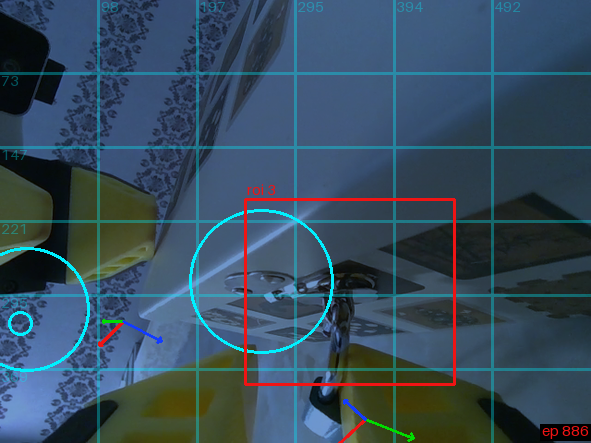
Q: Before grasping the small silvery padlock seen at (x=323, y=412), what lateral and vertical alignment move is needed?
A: right: 0.006 metres, then down: 0.005 metres
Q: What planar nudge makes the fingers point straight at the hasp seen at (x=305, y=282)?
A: right: 0.002 metres, then up: 0.025 metres
